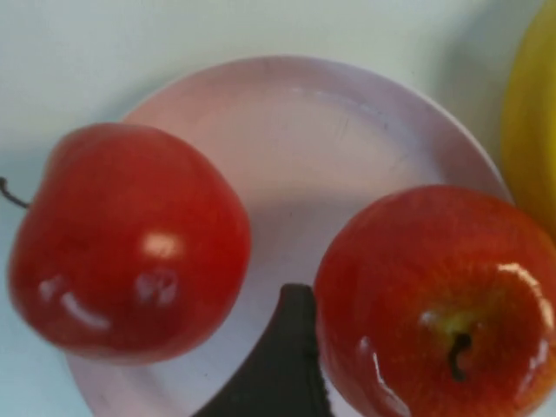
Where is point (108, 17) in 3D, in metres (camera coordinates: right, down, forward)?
(-0.070, -0.085, 0.223)

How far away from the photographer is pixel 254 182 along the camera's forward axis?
22.0 cm

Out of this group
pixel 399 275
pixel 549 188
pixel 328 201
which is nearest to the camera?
pixel 399 275

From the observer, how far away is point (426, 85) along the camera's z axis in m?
0.208

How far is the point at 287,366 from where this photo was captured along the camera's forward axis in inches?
3.03

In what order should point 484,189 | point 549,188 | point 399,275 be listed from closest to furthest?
point 399,275, point 549,188, point 484,189

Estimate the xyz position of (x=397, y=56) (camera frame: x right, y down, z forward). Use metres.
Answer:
(0.048, -0.065, 0.208)

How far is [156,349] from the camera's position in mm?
165

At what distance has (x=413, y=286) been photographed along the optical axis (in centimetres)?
14.8

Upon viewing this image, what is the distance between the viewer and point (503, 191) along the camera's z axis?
0.190 meters

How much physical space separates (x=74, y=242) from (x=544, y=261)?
0.444 feet

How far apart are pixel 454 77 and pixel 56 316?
16.5 centimetres

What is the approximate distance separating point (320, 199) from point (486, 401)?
9.9 cm

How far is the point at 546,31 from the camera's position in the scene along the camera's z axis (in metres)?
0.174

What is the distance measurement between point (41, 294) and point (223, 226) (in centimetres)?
5.9

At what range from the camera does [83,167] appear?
0.168 m

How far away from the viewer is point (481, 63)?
204 mm

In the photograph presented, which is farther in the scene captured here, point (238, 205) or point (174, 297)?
point (238, 205)

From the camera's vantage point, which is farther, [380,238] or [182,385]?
[182,385]

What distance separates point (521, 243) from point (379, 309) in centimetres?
4.5

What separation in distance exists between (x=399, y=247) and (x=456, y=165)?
0.063 m

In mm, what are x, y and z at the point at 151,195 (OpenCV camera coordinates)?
(-38, -8, 163)
